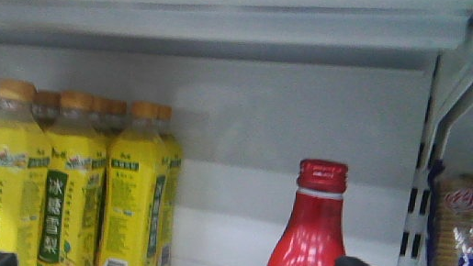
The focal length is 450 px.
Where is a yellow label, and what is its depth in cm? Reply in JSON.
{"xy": [78, 160], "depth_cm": 43.6}
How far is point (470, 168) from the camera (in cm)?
43.7
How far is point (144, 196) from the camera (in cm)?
48.1
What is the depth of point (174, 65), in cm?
58.1
